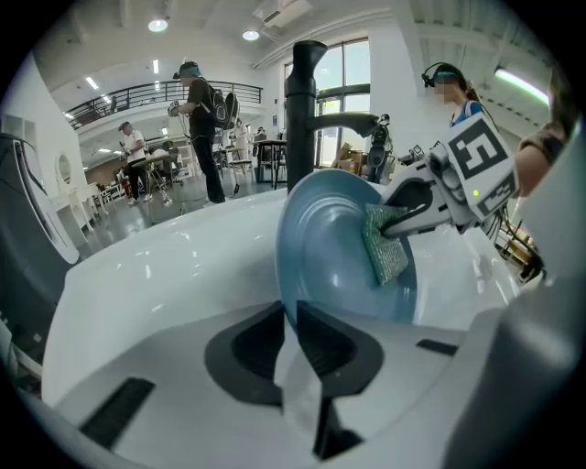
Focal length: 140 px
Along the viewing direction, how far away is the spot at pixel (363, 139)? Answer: Estimated at 299.0 cm.
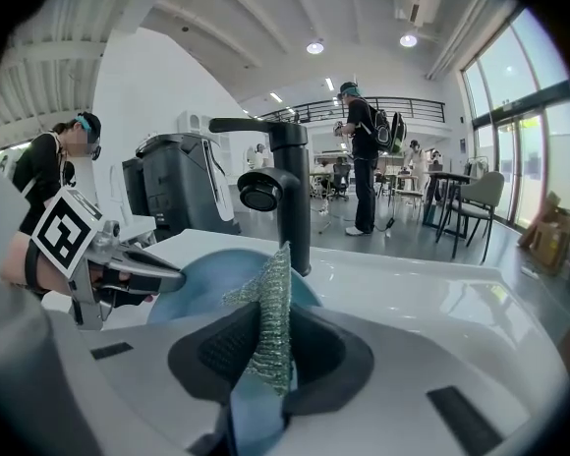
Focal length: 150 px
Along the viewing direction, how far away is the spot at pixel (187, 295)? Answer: Estimated at 16.9 cm.
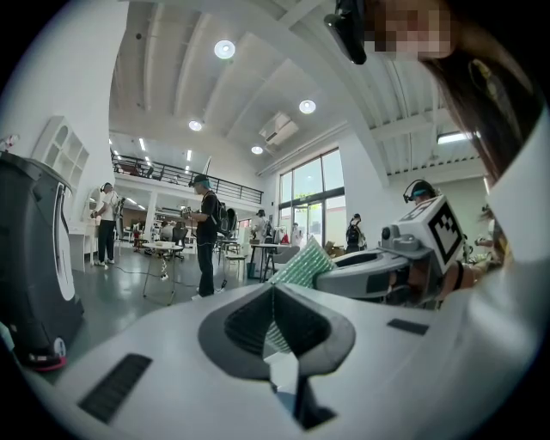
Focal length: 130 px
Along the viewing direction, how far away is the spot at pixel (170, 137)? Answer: Estimated at 405.9 cm.
